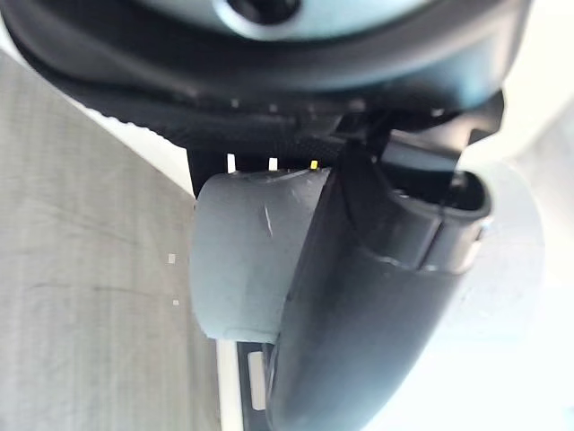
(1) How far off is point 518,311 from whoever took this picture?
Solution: Maybe 8.8 centimetres.
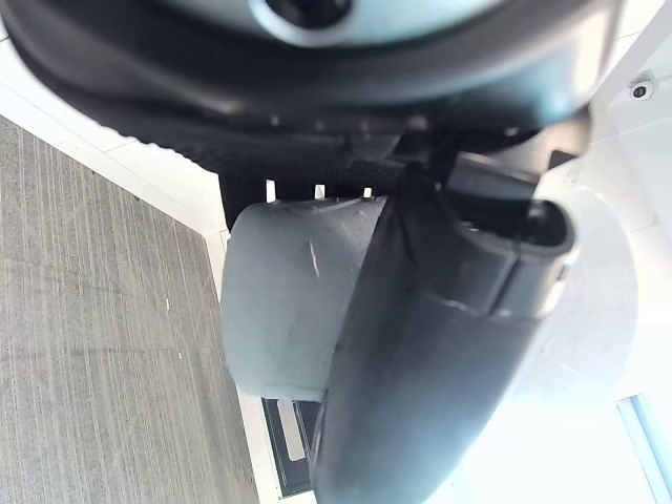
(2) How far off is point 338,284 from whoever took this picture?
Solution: Maybe 9.4 centimetres.
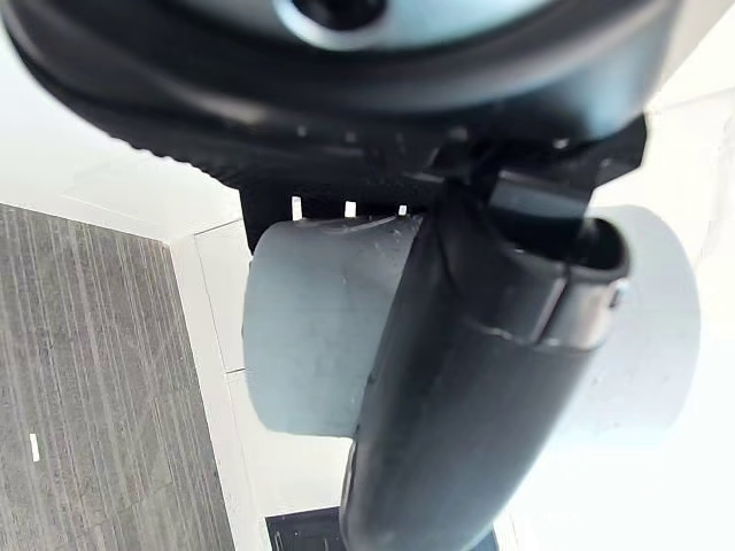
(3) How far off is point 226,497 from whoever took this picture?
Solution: Maybe 95.1 centimetres.
